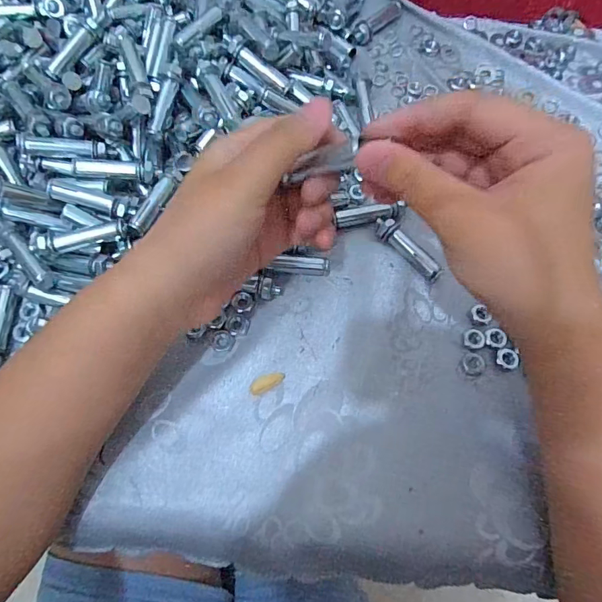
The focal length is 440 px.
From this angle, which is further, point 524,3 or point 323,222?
point 524,3

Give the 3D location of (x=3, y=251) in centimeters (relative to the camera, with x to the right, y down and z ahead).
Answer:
(-19.1, -3.2, 27.7)

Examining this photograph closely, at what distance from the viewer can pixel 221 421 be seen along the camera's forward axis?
256mm

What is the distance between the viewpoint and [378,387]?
0.266 meters

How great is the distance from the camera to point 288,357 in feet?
0.892

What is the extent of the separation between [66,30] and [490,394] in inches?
14.85

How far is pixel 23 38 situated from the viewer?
0.316 meters

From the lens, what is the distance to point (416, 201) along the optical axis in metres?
0.187

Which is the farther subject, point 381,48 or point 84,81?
point 381,48

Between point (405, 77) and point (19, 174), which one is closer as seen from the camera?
point (19, 174)

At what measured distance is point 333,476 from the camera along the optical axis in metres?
0.250

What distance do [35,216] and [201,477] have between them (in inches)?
7.74

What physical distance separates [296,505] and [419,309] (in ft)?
0.458

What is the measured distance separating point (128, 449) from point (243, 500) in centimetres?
7.1

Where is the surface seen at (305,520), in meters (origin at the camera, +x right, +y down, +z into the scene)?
(0.002, 0.120, 0.242)

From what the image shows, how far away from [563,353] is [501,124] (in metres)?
0.096

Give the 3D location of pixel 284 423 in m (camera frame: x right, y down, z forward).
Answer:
(-0.010, 0.071, 0.257)

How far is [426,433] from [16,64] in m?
0.379

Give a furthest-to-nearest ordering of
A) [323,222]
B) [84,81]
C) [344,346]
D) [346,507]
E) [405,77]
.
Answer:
[405,77], [84,81], [344,346], [346,507], [323,222]

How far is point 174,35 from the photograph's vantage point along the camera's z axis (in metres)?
0.300

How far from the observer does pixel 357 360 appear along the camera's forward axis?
10.72 inches

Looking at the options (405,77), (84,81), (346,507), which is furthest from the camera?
(405,77)

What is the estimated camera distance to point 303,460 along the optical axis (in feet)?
0.825
